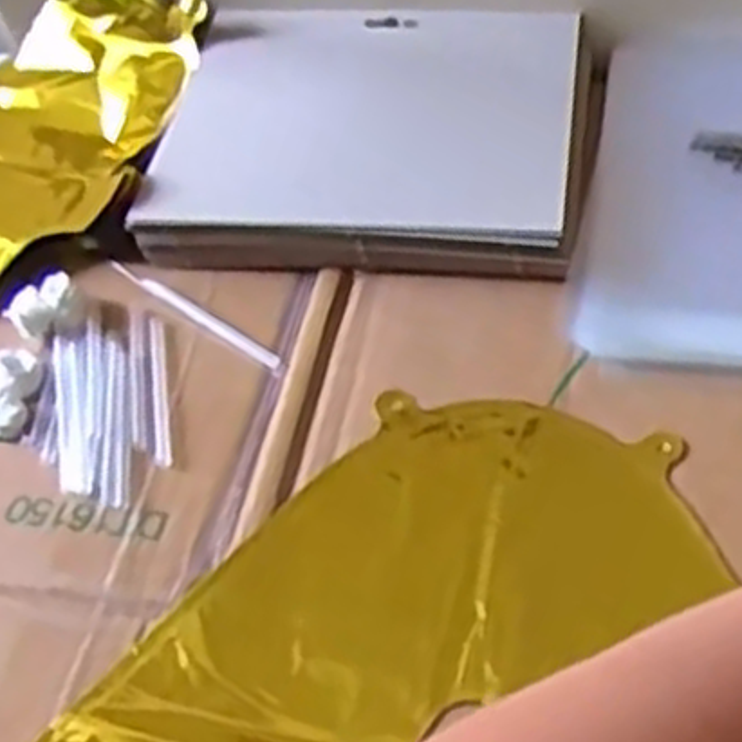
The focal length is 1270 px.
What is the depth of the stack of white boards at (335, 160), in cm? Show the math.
Opposite edges: (163, 133), (596, 145)
Physical span: about 20.8 cm
Span in the image = sqrt((596 - 163)^2 + (145 - 133)^2) = 433 px
Distance = focal length * physical span / span in the image = 1270 * 20.8 / 433 = 61.0 cm
